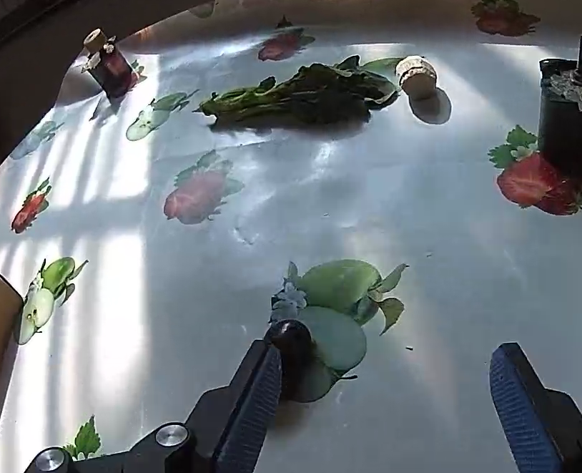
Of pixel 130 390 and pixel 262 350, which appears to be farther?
pixel 130 390

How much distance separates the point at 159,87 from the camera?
21.72 inches

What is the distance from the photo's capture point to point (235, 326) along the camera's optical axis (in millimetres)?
259

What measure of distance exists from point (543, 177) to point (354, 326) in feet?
0.524

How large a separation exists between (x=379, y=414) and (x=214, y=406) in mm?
133

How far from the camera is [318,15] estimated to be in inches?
19.98

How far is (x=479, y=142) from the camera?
0.294 metres

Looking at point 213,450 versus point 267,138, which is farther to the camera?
point 267,138

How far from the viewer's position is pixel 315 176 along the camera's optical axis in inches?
12.71

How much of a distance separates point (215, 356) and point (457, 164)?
0.203 meters

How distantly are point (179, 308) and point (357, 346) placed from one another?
12.5cm

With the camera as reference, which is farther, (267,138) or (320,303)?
(267,138)

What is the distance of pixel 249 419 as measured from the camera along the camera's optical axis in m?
0.088

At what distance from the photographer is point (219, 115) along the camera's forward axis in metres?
0.421

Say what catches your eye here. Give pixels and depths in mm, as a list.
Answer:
- black pot (579,119): 218 mm
- small jar (108,66): 590 mm

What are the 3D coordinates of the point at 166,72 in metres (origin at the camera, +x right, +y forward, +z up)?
(-0.185, 0.580, 0.228)

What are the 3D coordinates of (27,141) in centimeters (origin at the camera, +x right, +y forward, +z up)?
(-42.1, 58.8, 14.3)

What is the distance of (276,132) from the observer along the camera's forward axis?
0.380 m
